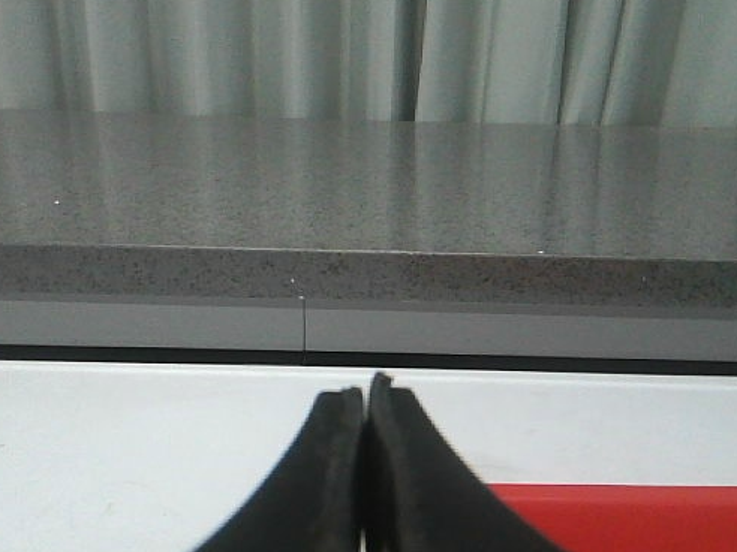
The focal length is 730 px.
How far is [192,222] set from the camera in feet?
2.002

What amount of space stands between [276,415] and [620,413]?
0.800 feet

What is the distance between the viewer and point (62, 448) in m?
0.474

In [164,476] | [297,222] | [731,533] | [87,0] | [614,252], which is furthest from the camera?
[87,0]

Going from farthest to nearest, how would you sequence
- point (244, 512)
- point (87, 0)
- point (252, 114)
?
point (252, 114) > point (87, 0) > point (244, 512)

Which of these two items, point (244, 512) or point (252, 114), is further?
point (252, 114)

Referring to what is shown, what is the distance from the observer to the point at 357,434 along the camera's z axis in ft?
0.351

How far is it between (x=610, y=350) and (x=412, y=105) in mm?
676

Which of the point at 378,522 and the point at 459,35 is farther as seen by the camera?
the point at 459,35

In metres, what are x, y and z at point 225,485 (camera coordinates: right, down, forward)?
(-0.086, 0.126, 0.443)

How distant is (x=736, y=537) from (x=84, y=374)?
448 millimetres

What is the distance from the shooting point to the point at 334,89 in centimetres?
116.6

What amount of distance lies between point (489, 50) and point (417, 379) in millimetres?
714

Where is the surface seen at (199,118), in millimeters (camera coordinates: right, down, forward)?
(-258, -241, 1123)

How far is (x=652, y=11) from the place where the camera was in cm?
109.1

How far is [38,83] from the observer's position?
1.148 metres

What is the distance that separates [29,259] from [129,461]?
0.620 ft

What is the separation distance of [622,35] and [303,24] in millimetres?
473

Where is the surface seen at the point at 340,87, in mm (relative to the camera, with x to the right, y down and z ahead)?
(-44, -300, 1164)

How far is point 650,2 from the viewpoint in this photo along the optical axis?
108.1 cm

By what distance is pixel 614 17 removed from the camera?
42.81 inches

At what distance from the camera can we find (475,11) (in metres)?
1.111

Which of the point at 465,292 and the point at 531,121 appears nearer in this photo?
the point at 465,292
